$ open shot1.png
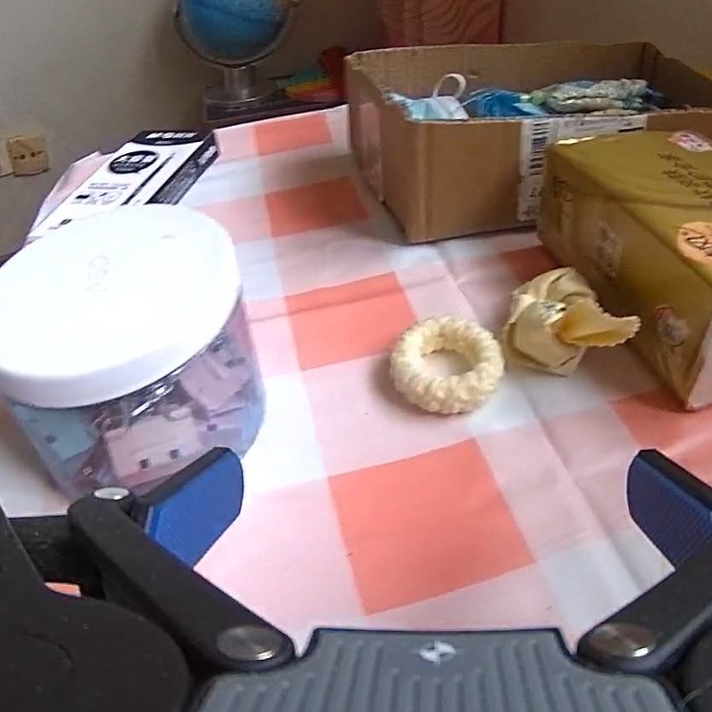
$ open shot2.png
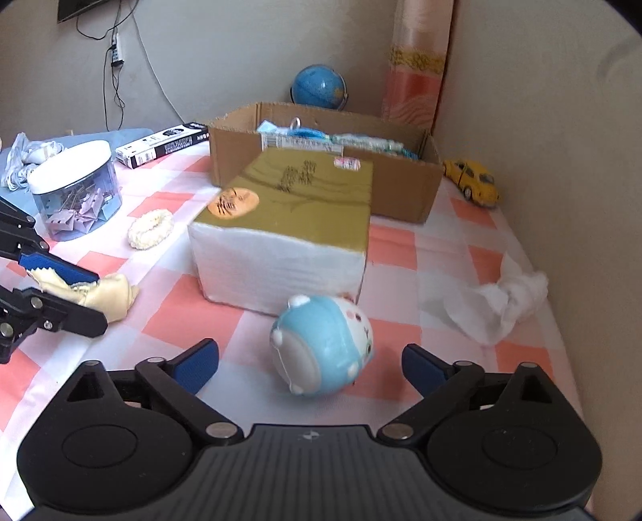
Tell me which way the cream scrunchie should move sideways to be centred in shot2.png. right
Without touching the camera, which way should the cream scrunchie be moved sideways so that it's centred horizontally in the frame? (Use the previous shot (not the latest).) left
